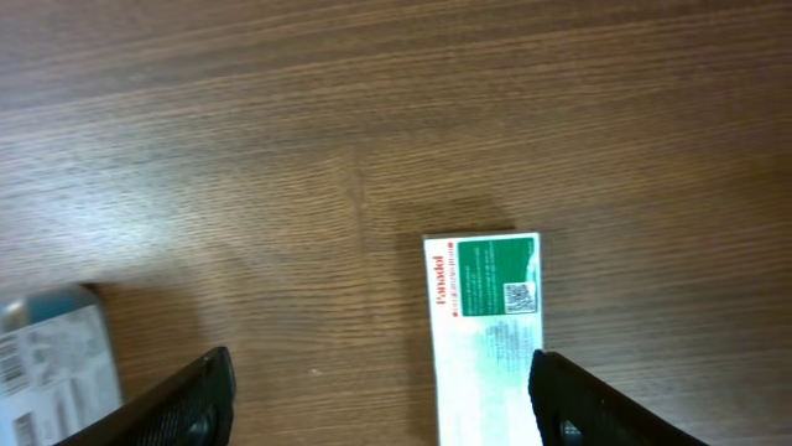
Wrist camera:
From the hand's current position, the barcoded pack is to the left.
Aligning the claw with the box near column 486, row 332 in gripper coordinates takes 1.7 inches right and 2.0 inches down.
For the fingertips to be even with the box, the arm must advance 2.9 inches.
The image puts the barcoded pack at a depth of 7.0 inches.
